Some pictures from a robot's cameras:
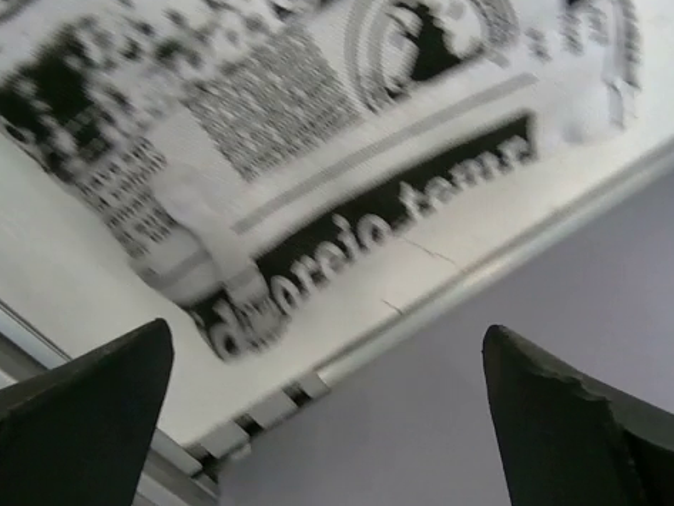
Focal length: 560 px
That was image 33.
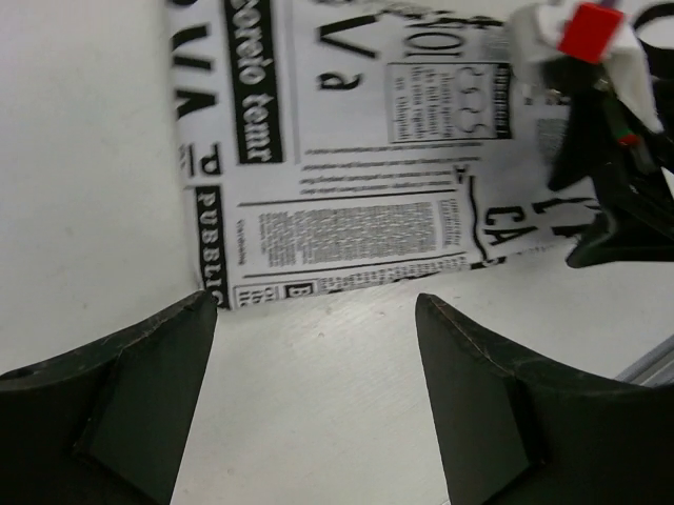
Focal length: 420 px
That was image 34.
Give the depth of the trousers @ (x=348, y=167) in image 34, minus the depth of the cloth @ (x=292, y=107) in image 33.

141 mm

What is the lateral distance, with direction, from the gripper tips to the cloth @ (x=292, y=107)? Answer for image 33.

11 mm left

